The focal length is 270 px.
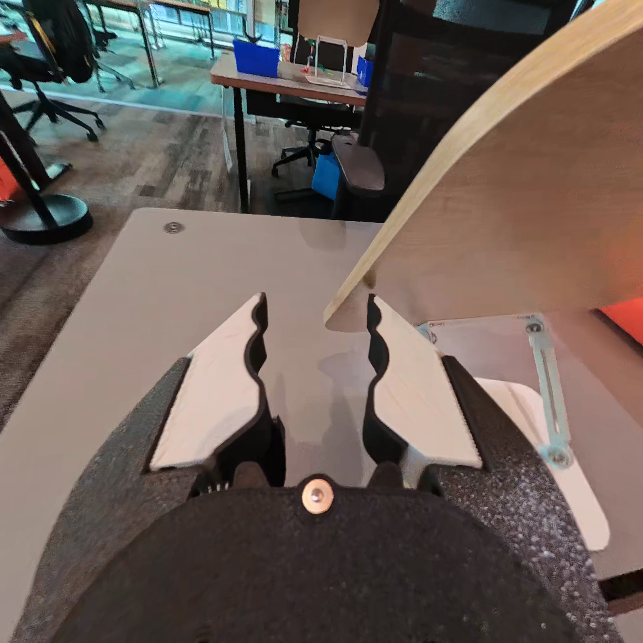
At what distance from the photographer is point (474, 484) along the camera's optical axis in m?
0.057

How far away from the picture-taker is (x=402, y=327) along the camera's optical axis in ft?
0.351

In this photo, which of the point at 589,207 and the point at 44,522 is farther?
the point at 44,522

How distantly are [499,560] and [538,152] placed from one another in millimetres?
113

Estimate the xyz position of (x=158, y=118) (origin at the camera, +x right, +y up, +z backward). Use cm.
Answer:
(-165.3, 206.2, -274.3)

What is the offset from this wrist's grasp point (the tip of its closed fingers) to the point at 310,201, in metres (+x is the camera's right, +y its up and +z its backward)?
(-0.083, 0.902, -1.900)

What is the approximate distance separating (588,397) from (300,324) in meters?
0.402

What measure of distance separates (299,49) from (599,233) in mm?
2508

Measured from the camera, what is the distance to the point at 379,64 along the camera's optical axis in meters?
0.643

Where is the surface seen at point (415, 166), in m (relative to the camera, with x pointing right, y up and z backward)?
(0.263, 0.433, -0.757)

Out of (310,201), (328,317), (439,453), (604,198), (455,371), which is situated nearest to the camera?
(439,453)

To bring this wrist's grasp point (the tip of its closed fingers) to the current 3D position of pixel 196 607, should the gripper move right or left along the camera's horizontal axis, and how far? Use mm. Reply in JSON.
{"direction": "left", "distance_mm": 18}

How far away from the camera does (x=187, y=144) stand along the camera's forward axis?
2.437 meters

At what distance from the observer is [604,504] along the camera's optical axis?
0.908 feet

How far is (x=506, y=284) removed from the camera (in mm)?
172

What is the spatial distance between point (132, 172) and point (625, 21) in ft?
8.458

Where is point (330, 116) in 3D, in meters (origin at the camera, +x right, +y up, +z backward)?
(0.049, 1.126, -1.483)

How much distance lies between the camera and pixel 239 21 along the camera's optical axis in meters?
4.198

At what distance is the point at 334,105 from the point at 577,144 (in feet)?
5.834

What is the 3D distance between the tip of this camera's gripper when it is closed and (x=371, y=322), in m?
0.036

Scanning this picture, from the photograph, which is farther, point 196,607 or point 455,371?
point 455,371

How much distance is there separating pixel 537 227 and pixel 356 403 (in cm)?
23.6

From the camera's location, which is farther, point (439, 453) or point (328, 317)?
point (328, 317)

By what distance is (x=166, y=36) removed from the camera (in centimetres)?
498.5

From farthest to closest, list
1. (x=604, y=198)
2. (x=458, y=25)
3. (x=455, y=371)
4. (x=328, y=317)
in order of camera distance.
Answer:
1. (x=458, y=25)
2. (x=328, y=317)
3. (x=604, y=198)
4. (x=455, y=371)

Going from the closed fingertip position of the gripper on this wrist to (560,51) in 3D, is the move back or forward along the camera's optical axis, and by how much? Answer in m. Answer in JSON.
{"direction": "back", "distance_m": 0.082}

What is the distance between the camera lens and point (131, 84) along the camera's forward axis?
322.5 centimetres
